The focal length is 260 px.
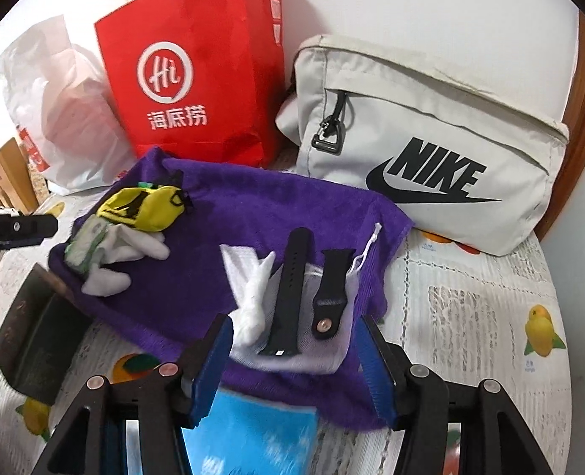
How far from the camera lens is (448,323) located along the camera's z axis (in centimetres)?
19.2

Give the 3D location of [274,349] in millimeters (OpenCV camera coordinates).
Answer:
(-12, 78, 169)

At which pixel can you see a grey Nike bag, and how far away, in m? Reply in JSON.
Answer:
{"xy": [428, 143], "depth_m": 0.205}

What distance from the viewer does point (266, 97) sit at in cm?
28.3

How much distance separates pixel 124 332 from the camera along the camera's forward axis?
0.531 feet

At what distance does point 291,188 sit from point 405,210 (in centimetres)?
12.2

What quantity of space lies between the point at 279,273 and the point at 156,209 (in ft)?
0.458

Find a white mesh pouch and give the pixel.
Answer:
(305,356)

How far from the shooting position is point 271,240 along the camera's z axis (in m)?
0.256

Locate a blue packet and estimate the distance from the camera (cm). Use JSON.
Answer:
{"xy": [255, 450], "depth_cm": 9.2}

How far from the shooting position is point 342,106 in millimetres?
229

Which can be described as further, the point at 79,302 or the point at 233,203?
the point at 233,203

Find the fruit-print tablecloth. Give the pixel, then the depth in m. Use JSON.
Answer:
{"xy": [479, 304], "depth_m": 0.201}

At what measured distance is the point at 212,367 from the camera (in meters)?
0.081

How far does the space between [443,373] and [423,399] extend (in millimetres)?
147

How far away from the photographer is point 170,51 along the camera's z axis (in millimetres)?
218

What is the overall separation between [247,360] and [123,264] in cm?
17.7

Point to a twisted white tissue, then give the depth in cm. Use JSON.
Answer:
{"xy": [252, 308], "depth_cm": 17.7}

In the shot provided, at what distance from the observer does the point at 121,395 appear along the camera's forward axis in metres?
0.060

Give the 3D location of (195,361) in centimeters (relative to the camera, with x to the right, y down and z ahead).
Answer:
(-3.3, 4.2, 7.7)

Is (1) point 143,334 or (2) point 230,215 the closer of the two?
(1) point 143,334

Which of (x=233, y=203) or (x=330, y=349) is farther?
(x=233, y=203)

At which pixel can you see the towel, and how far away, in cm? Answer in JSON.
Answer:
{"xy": [247, 218], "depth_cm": 27.9}
